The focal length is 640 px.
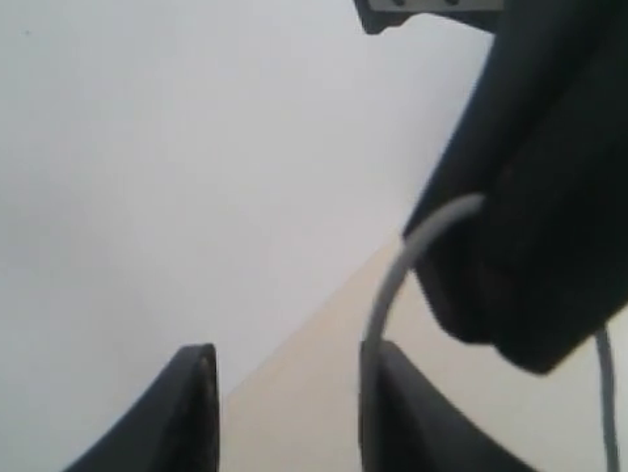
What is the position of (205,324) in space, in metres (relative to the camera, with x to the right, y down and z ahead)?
(-0.143, 0.116, 0.846)

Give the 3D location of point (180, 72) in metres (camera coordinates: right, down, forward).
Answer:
(-0.160, -0.195, 0.760)

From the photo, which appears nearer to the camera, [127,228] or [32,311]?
[32,311]

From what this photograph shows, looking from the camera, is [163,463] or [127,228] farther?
[127,228]

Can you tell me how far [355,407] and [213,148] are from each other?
1.232 feet

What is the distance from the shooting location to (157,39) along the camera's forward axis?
729 millimetres

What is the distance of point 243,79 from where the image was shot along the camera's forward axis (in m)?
0.841

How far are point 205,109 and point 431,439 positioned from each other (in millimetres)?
752

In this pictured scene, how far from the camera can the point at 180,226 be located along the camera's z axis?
0.789 metres

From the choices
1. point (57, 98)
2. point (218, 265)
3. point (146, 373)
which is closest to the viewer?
point (57, 98)

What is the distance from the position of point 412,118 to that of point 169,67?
1.805ft

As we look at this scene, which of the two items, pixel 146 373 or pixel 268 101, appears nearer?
pixel 146 373

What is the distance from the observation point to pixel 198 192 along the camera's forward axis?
0.806 metres

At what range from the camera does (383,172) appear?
3.689ft

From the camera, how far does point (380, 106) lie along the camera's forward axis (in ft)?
3.583

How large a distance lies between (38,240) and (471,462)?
645 mm

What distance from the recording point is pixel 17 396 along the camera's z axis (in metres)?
0.655

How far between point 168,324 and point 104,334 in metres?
0.091

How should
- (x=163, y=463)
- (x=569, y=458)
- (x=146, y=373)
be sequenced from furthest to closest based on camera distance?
(x=146, y=373) → (x=569, y=458) → (x=163, y=463)

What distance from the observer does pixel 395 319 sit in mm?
970

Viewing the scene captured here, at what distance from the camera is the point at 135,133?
722mm

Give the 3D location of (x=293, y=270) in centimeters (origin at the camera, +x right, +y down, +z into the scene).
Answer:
(-3.2, 5.2, 96.9)

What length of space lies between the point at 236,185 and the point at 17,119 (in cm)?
30.6
